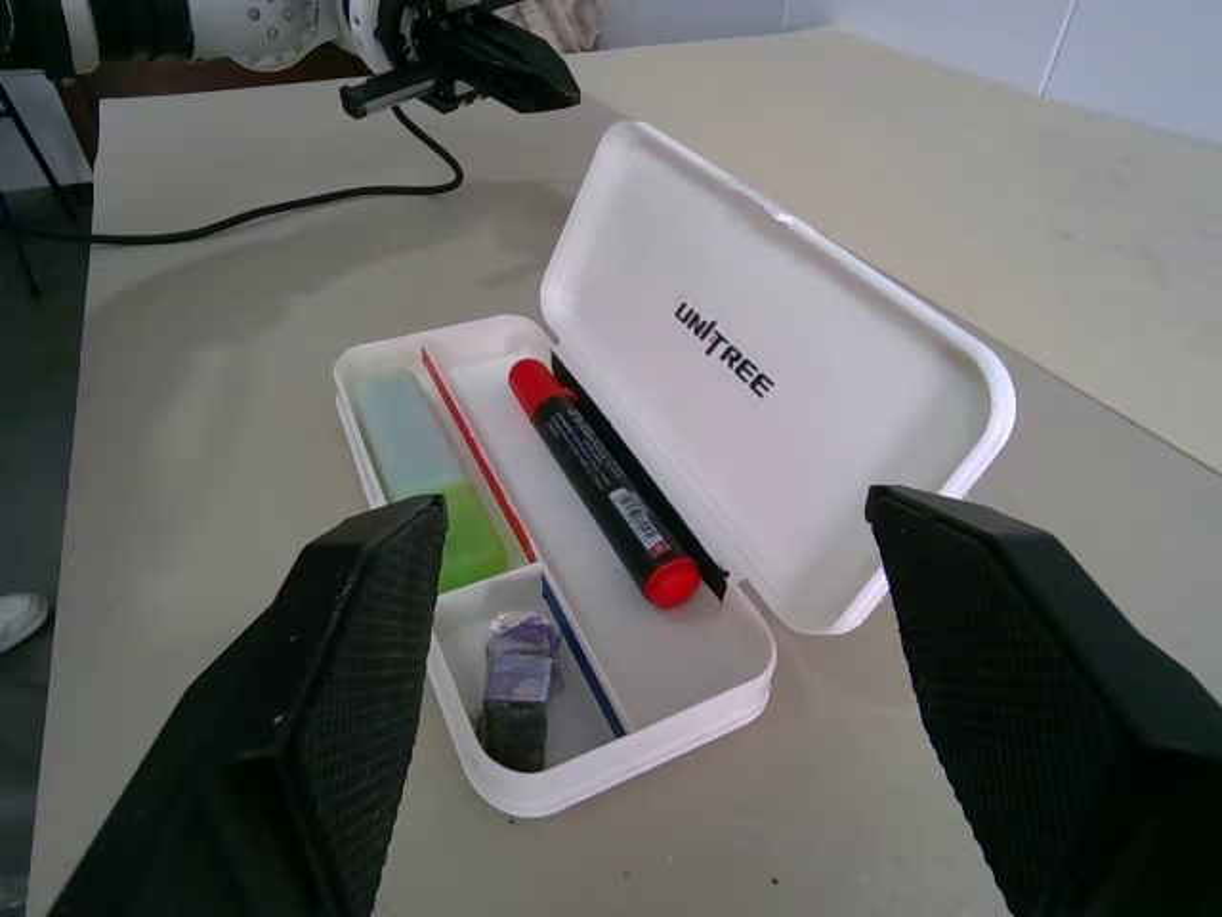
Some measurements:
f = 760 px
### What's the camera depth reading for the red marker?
22.5 centimetres.

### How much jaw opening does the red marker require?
1.7 centimetres.

